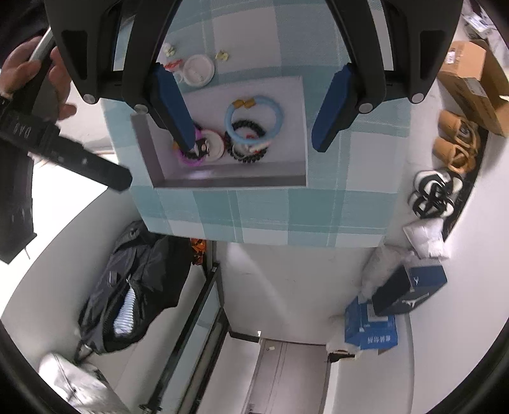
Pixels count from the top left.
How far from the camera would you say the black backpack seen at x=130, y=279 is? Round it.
Looks like 38 cm.
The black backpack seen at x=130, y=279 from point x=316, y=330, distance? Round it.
I get 176 cm.
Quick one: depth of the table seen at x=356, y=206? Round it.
The table seen at x=356, y=206 sits about 24 cm away.
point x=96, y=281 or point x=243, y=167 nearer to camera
Closer: point x=243, y=167
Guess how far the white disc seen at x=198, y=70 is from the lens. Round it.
Approximately 19 cm.
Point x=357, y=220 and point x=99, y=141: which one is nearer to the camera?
The closer one is point x=357, y=220.
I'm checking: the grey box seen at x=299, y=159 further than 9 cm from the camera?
Yes
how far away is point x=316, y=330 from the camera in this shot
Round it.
Looks like 147 cm.
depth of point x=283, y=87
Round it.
It's about 18 cm away.
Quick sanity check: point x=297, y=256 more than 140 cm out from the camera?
No
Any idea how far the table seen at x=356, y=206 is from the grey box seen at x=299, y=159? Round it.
Somewhere around 10 cm.
